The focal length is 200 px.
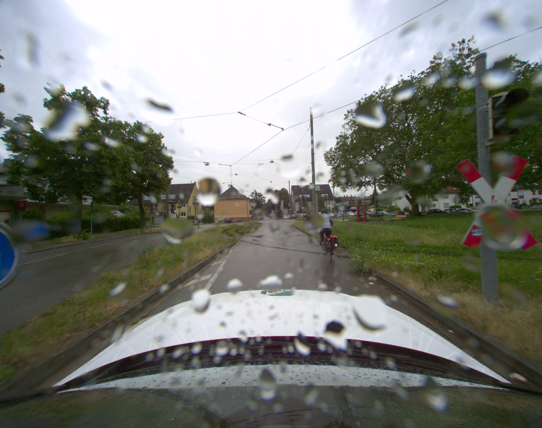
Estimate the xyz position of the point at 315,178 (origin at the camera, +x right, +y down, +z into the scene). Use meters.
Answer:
(3.86, -3.26, 19.37)

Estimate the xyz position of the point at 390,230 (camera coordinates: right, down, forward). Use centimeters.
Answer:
(580, 89, 1016)

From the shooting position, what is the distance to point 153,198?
25.9 meters

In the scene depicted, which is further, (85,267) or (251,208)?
(251,208)

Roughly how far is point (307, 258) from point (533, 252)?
6.22m

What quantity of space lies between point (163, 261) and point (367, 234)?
7833 millimetres

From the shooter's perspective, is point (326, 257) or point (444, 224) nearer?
point (326, 257)

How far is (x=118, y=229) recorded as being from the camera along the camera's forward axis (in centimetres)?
2549

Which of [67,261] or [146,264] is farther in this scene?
[146,264]

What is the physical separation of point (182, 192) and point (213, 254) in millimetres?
65812

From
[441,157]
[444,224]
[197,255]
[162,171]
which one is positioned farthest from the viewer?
[162,171]

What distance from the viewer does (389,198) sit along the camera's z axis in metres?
64.1

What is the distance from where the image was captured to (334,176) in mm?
29983

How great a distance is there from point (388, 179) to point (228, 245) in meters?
29.0

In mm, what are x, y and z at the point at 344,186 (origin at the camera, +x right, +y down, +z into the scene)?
(10272, -3869, 29775)

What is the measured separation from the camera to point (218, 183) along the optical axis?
78.0ft

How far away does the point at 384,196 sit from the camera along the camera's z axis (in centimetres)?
6247

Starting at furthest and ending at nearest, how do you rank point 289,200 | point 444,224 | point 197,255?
point 289,200 > point 444,224 > point 197,255

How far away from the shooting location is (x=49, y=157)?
13.1 m

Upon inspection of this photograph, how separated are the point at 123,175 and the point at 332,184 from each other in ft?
80.1

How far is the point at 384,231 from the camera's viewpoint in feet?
33.0

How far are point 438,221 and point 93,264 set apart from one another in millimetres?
22817

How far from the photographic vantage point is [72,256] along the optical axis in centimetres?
215
